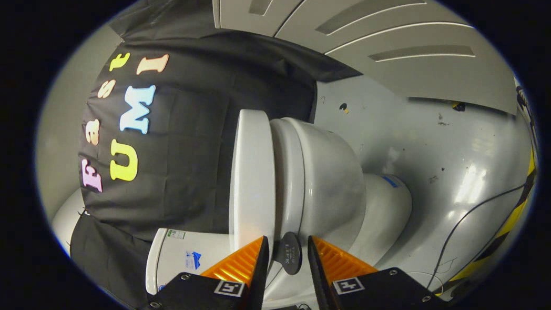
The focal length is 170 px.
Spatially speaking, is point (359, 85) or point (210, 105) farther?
point (210, 105)

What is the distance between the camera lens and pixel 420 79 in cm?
21.7

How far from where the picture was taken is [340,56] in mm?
280

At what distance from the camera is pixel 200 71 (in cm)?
88.5

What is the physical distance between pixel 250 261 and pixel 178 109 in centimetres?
108.0

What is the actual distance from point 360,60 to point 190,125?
0.953 m

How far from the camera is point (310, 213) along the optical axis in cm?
13.8

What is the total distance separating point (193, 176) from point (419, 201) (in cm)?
112.0

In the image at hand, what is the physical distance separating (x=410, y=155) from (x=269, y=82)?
89.9 cm

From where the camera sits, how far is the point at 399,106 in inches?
16.78

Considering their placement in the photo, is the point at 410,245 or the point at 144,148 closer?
the point at 410,245

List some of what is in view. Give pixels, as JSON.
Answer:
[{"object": "grey panelled wall", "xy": [384, 33]}, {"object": "seat", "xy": [287, 180]}, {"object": "dark oval knob", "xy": [291, 254]}, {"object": "bowl", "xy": [334, 186]}, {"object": "thin black cable", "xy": [467, 213]}, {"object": "glossy grey floor", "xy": [447, 154]}]

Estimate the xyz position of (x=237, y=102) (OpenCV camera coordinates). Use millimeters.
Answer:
(-229, -355, 966)

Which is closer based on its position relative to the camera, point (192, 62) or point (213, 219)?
point (192, 62)

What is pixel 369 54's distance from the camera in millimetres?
225

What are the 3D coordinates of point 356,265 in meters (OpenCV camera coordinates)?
(0.050, 0.079, 0.078)

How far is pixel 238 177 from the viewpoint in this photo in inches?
5.49

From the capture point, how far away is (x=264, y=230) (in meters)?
0.129
